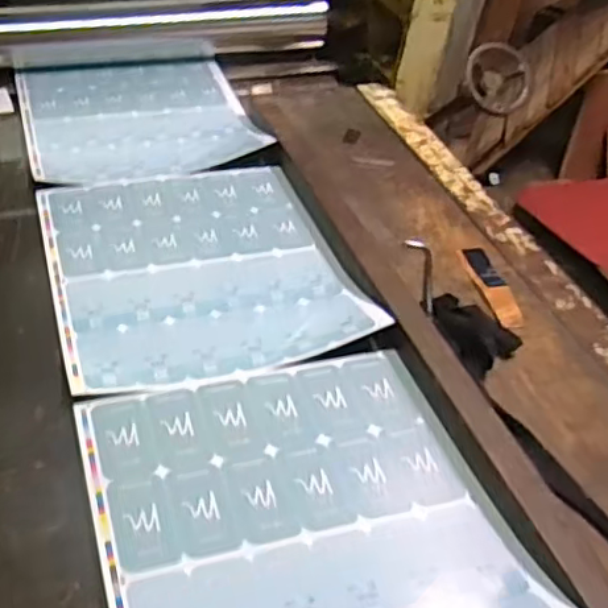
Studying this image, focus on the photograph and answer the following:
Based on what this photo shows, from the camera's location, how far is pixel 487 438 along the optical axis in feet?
2.454

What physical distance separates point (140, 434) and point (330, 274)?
33.4 centimetres

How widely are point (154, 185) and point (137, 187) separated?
25 millimetres

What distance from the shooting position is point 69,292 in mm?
871

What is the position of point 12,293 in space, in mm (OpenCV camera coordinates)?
(-346, -13, 855)

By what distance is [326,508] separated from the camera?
71.3 cm

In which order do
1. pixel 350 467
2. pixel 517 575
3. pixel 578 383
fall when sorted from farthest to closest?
pixel 578 383 → pixel 350 467 → pixel 517 575

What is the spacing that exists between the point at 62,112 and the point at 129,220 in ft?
1.008

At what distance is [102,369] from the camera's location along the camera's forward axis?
2.575ft

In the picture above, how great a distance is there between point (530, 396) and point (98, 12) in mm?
1016

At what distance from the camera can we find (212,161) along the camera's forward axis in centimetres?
111.9

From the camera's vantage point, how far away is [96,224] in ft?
3.199

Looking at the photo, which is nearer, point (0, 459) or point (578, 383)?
point (0, 459)

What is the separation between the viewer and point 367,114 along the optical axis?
1.320 m

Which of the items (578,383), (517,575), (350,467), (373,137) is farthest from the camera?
(373,137)

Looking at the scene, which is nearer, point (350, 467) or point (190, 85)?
point (350, 467)

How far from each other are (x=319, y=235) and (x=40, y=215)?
0.374 meters

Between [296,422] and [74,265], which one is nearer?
[296,422]

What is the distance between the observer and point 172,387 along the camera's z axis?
2.580ft

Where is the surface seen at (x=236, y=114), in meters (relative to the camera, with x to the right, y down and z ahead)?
(-0.117, -0.315, 1.236)

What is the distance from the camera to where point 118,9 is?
1362 millimetres

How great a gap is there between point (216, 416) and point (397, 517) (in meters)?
0.197

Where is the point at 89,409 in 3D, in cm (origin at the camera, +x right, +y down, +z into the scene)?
(-22.1, 10.6, 75.1)
